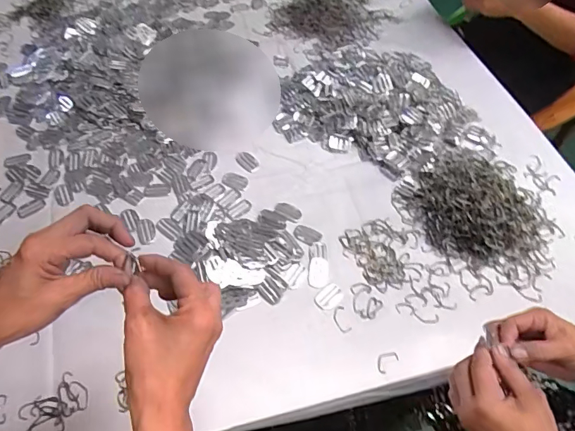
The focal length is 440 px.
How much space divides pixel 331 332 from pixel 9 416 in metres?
0.445

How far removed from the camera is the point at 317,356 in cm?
62.4

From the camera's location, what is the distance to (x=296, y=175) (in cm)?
82.1

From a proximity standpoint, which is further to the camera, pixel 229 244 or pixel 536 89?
pixel 536 89

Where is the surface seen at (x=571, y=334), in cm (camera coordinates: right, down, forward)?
(30.4, 12.8, 49.1)

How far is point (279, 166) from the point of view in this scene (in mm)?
826

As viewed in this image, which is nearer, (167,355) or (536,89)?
(167,355)

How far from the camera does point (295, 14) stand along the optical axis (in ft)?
3.830

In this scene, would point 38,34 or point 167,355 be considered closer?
point 167,355

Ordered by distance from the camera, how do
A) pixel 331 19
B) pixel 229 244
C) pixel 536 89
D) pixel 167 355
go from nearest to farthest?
pixel 167 355
pixel 229 244
pixel 331 19
pixel 536 89

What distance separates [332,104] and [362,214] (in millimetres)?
257

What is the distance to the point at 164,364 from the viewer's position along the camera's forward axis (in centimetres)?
29.7

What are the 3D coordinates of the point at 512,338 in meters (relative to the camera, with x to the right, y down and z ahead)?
(0.248, 0.136, 0.503)

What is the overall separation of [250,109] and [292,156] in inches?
5.81

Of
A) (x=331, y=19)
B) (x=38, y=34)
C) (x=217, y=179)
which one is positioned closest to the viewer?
(x=217, y=179)

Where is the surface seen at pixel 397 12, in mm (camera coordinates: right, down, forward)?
(300, -557, 1224)

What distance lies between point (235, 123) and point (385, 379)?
1.865 ft

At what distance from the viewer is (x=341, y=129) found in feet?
2.859

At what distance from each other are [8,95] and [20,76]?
0.051 m

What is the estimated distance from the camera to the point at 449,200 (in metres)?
0.753

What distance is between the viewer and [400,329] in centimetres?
66.4

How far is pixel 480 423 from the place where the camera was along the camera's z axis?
436 mm

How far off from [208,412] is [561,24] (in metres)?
0.980
